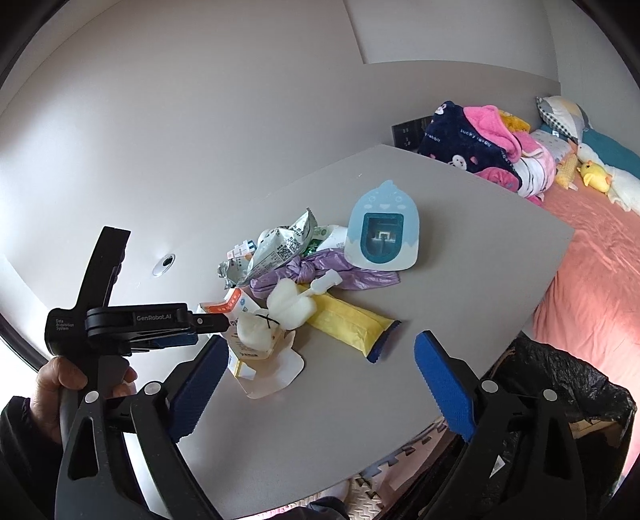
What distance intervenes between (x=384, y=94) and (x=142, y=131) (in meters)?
0.541

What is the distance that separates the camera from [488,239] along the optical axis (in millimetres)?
256

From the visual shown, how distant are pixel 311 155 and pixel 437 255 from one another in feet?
1.194

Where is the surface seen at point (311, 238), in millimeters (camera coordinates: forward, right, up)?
(291, -9, 37)

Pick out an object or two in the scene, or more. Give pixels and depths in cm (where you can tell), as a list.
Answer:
- purple bag (316, 271): 26.3 cm
- black trash bag (560, 391)
- yellow packet (351, 323): 21.2 cm
- bed (591, 280)
- white fluffy wad (288, 304): 22.5 cm

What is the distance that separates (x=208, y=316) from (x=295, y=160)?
1.318 feet

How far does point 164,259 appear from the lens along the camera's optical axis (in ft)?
1.456

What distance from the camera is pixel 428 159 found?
432 mm

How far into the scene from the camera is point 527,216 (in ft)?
0.850

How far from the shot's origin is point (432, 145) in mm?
522

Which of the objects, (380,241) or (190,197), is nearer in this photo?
(380,241)

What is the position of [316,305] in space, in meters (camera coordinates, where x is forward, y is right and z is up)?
(0.234, -0.003, -0.034)

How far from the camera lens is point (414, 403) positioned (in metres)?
0.167

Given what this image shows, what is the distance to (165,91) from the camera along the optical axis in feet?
0.934

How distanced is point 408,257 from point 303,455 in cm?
21.0

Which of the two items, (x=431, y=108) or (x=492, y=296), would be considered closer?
(x=492, y=296)

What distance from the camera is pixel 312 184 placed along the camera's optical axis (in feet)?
1.554

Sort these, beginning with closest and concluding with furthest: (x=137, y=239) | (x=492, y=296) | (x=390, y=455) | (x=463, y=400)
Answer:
(x=463, y=400)
(x=390, y=455)
(x=492, y=296)
(x=137, y=239)
